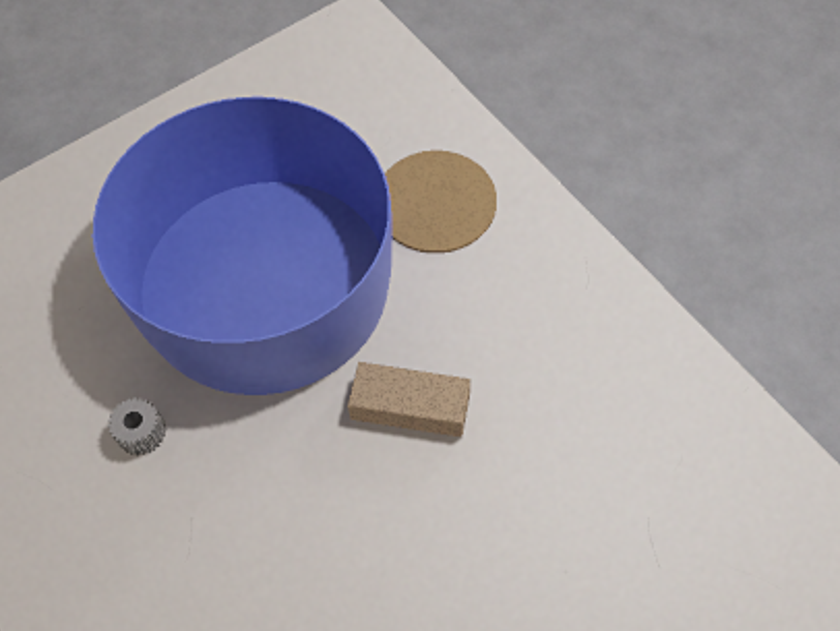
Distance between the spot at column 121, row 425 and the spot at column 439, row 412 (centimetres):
22 cm
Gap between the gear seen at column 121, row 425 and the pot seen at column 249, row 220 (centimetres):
3 cm
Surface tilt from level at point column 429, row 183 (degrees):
0 deg
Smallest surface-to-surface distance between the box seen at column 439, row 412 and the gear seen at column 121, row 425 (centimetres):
13 cm
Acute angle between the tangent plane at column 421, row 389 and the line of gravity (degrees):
90 deg
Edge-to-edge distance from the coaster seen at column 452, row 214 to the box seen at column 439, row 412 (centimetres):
11 cm
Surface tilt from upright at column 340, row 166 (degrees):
4 deg
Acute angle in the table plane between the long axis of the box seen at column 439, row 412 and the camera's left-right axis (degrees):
11 deg
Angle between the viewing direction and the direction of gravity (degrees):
29 deg
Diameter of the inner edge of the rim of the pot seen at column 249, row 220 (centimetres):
20 cm
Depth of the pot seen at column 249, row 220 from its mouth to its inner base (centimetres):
9 cm
